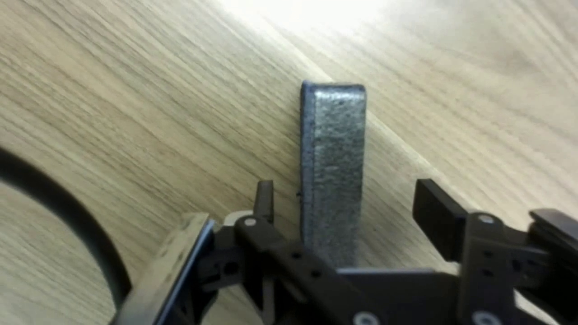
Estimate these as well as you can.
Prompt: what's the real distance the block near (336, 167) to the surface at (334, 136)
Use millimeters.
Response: 16 millimetres

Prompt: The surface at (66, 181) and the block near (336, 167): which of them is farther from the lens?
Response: the surface at (66, 181)

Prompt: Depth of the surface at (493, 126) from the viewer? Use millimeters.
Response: 199 millimetres

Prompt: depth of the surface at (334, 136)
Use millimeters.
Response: 169 millimetres

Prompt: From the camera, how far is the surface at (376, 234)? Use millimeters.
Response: 221 millimetres

